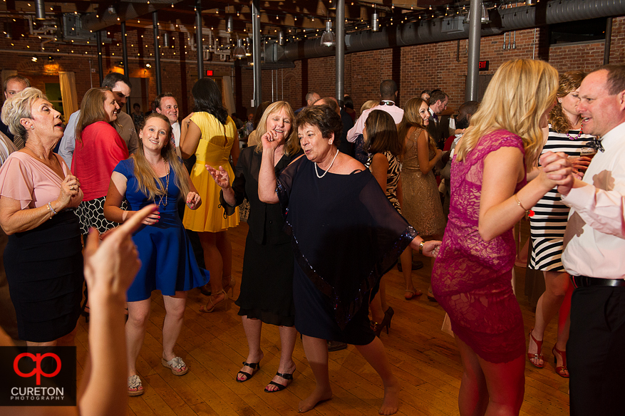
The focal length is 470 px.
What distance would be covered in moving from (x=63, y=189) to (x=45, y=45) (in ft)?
48.6

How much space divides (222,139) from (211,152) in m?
0.13

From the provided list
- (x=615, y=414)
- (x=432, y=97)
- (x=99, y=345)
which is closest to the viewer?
(x=99, y=345)

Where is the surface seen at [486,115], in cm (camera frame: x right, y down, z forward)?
(60, -32, 163)

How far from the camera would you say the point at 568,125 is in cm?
268

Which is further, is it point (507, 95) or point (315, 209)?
point (315, 209)

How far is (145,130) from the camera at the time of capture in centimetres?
262

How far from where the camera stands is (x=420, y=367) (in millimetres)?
2900

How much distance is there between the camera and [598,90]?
1.64m

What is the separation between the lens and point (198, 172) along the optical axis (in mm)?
3773

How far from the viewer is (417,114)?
4160mm

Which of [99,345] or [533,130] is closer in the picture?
[99,345]

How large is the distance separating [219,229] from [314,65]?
13.5 m

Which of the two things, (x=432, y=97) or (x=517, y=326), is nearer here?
(x=517, y=326)

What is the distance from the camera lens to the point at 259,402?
8.36 ft

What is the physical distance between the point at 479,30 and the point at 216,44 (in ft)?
41.8

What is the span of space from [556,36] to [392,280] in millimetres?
8227

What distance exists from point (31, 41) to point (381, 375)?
1555 centimetres

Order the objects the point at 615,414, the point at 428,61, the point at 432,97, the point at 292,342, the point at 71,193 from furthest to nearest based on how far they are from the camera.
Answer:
1. the point at 428,61
2. the point at 432,97
3. the point at 292,342
4. the point at 71,193
5. the point at 615,414

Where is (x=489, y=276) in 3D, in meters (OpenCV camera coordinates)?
(0.61, 0.24, 1.63)

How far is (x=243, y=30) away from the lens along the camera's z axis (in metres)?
14.1

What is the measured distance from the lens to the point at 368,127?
3.37 metres

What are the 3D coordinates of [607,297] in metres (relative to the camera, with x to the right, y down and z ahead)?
(0.96, 0.29, 1.53)
